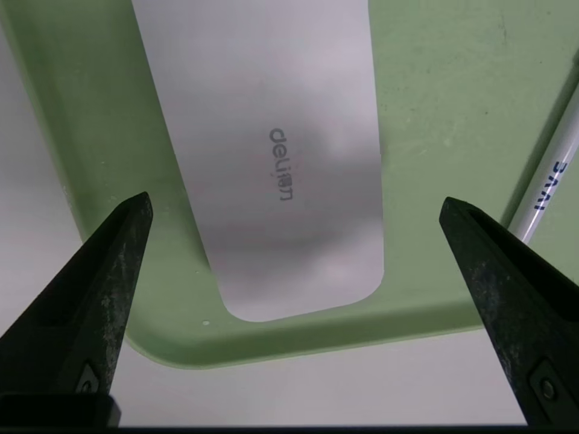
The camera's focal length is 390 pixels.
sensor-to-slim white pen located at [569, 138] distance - 150 mm
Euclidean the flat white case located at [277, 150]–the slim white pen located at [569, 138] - 114 mm
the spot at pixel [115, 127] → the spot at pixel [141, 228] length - 45 mm
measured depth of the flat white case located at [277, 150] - 114 mm
